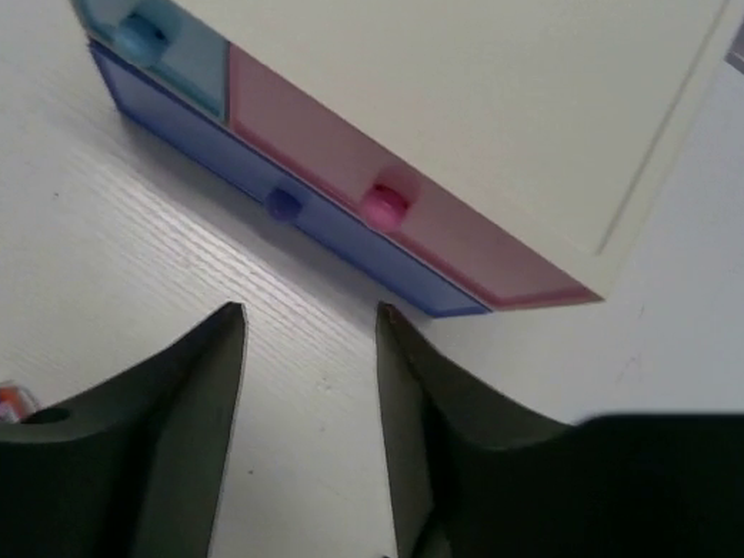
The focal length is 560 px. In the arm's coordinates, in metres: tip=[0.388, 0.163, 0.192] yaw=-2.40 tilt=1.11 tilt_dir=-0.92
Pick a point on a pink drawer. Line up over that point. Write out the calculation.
Pink drawer: at (286, 124)
Going straight down, the gripper lands at: (263, 347)
Offset right in the picture ≈ -0.003 m
Offset up in the picture ≈ 0.077 m
Picture right, in the arm's axes = (cos(yaw), sin(yaw)) = (cos(-2.40), sin(-2.40)) = (-0.737, -0.675)
Picture up, in the arm's axes = (-sin(yaw), cos(yaw)) = (0.675, -0.737)
Move = offset right · picture right + offset up · picture up = -0.003 · (-0.737, -0.675) + 0.077 · (0.675, -0.737) = (0.054, -0.055) m
New position = tip + move = (0.388, 0.163) + (0.054, -0.055) = (0.442, 0.108) m
Length of the move = √(0.054² + (-0.055)²) = 0.077 m
Lined up before moving (within 0.02 m)? 0.077 ≥ 0.02, so no
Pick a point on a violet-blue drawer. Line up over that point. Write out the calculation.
Violet-blue drawer: at (140, 97)
Going straight down, the gripper lands at: (263, 347)
Offset right in the picture ≈ -0.070 m
Offset up in the picture ≈ 0.119 m
Picture right, in the arm's axes = (cos(yaw), sin(yaw)) = (cos(-2.40), sin(-2.40)) = (-0.737, -0.675)
Picture up, in the arm's axes = (-sin(yaw), cos(yaw)) = (0.675, -0.737)
Move = offset right · picture right + offset up · picture up = -0.070 · (-0.737, -0.675) + 0.119 · (0.675, -0.737) = (0.132, -0.040) m
New position = tip + move = (0.388, 0.163) + (0.132, -0.040) = (0.520, 0.123) m
Length of the move = √(0.132² + (-0.040)²) = 0.138 m
Lined up before moving (within 0.02 m)? 0.138 ≥ 0.02, so no
